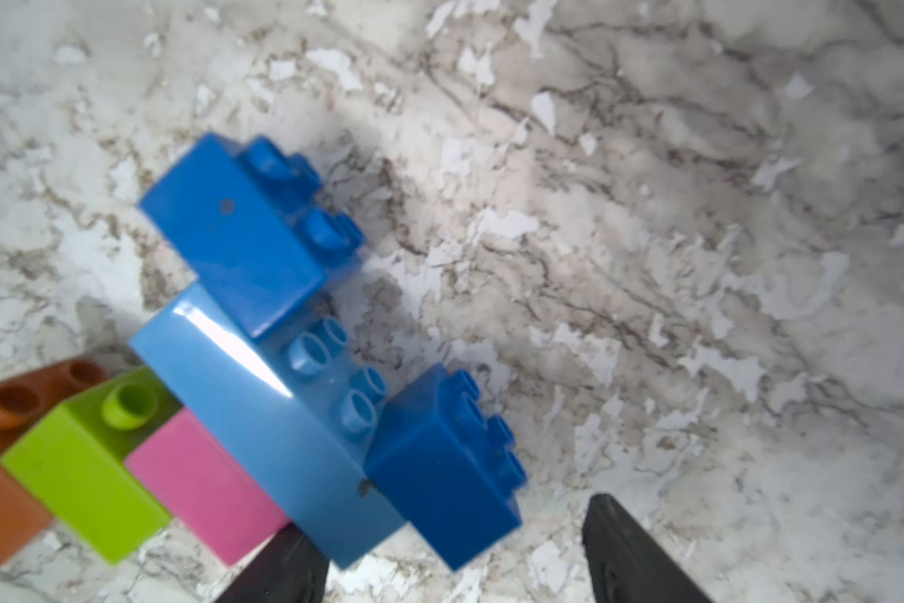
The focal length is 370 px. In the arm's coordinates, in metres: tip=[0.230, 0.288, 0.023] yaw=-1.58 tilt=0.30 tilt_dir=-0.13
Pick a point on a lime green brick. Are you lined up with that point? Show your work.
Lime green brick: pixel (78, 473)
Where the gripper would land: (450, 477)
Gap right in the image ~ -0.074 m
Gap up in the image ~ 0.024 m
Image right, in the arm's axes = (cos(yaw), sin(yaw)) = (cos(-1.58), sin(-1.58)) = (-0.009, -1.000)
Image up, in the arm's axes = (-sin(yaw), cos(yaw)) = (1.000, -0.009)
Move = gap right * image right + gap up * image up = -0.074 * (-0.009, -1.000) + 0.024 * (1.000, -0.009) = (0.025, 0.074) m
Goal = tip + move = (0.230, 0.288) + (0.025, 0.074) = (0.255, 0.362) m
Distance to move = sqrt(0.025**2 + 0.074**2) = 0.078 m
Lined up (within 0.02 m)? 0.078 >= 0.02, so no
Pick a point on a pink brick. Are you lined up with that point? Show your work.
Pink brick: pixel (202, 485)
Where the gripper would land: (450, 477)
Gap right in the image ~ -0.051 m
Gap up in the image ~ 0.021 m (measured in the arm's xy plane; from this camera angle, the point appears below the landing spot)
Image right, in the arm's axes = (cos(yaw), sin(yaw)) = (cos(-1.58), sin(-1.58)) = (-0.009, -1.000)
Image up, in the arm's axes = (-sin(yaw), cos(yaw)) = (1.000, -0.009)
Move = gap right * image right + gap up * image up = -0.051 * (-0.009, -1.000) + 0.021 * (1.000, -0.009) = (0.021, 0.051) m
Goal = tip + move = (0.230, 0.288) + (0.021, 0.051) = (0.251, 0.339) m
Distance to move = sqrt(0.021**2 + 0.051**2) = 0.055 m
Lined up (within 0.02 m)? 0.055 >= 0.02, so no
